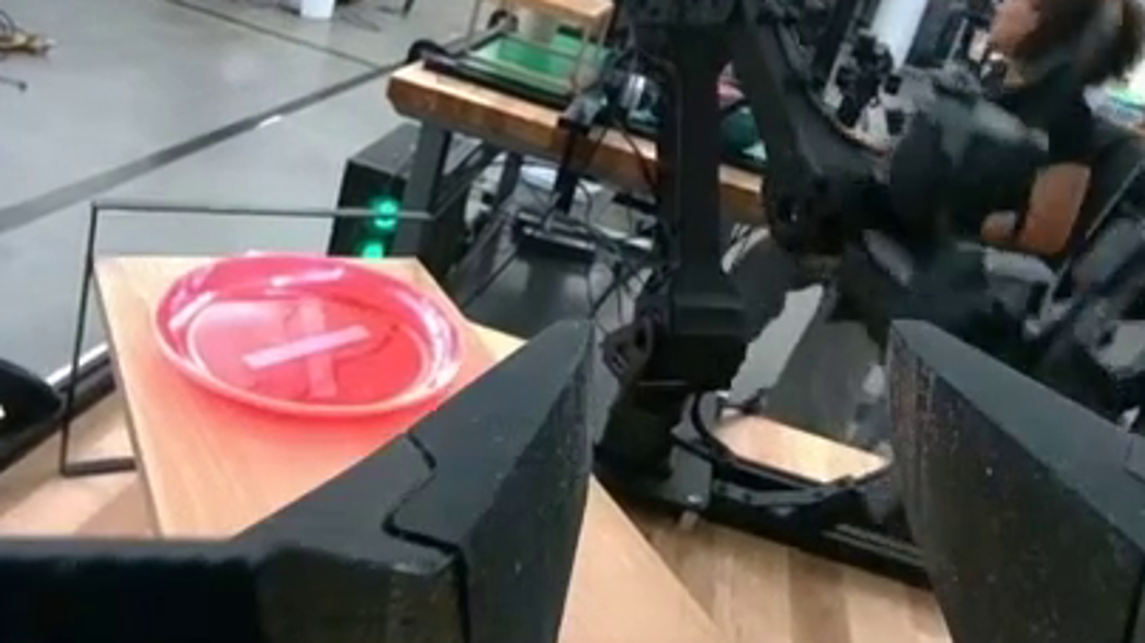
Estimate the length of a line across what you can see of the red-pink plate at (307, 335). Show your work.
Physical size ≈ 15.4 cm
Opposite edges: (157, 335), (460, 335)
Size in pixels = 460 - 157 = 303 px
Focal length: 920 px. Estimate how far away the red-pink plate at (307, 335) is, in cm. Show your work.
Depth = focal length · physical size / size in pixels = 920 · 15.4 / 303 = 46.8 cm
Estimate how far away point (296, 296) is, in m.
0.519
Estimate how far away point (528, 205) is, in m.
2.877
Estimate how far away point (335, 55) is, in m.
4.882
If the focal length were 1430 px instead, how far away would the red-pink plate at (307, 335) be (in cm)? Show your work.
Depth = focal length · physical size / size in pixels = 1430 · 15.4 / 303 = 72.7 cm
